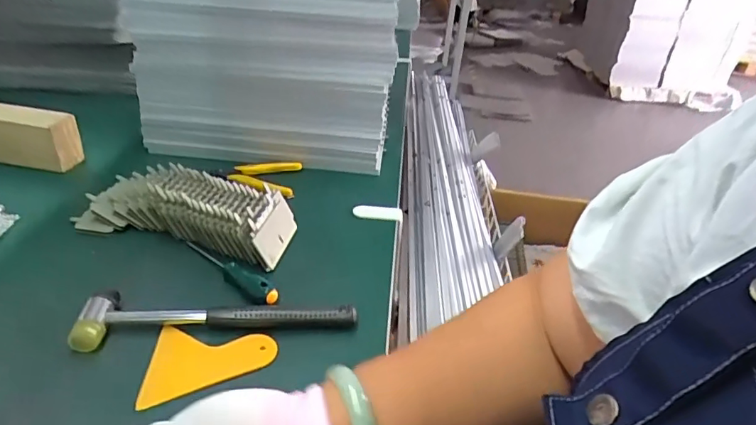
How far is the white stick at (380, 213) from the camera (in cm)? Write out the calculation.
Opposite edges: (352, 210), (403, 215)
Physical span: about 6.3 cm
Apparent span = sqrt((403 - 352)^2 + (215 - 210)^2) = 51 px
Focal length: about 500 px
Depth = focal length * physical span / apparent span = 500 * 6.3 / 51 = 61.8 cm
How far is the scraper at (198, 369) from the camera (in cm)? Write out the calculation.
Opposite edges: (136, 398), (278, 348)
Physical span: about 12.6 cm
Apparent span = sqrt((278 - 136)^2 + (398 - 348)^2) = 151 px
Depth = focal length * physical span / apparent span = 500 * 12.6 / 151 = 41.7 cm
